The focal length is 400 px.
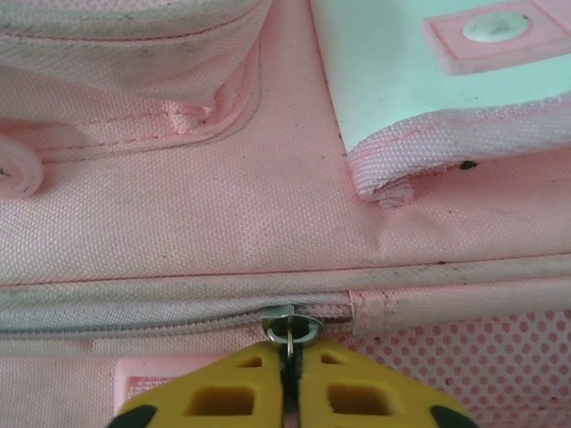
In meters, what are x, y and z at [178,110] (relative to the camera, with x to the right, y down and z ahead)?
(-0.027, -0.026, 0.100)

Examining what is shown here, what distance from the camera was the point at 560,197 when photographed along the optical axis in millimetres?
92

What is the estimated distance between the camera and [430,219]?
0.307ft

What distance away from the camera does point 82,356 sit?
0.328 feet

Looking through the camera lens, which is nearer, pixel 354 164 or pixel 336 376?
pixel 336 376

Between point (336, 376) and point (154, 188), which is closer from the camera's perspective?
point (336, 376)

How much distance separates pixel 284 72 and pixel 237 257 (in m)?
0.05

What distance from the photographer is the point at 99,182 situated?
99 mm

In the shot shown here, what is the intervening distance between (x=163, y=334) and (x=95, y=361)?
2.1cm

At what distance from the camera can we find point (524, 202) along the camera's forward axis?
0.303 ft

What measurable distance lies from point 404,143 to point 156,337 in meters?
0.07

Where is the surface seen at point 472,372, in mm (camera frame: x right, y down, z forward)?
(48, 40, 99)

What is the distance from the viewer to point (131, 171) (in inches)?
3.93

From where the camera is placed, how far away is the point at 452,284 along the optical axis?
0.302 feet

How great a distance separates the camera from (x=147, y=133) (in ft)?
0.33

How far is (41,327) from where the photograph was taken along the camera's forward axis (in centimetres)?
9.3

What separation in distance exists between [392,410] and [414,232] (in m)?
0.04

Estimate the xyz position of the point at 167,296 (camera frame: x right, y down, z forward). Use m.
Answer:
(-0.027, 0.019, 0.090)

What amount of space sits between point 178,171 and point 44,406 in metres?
0.07
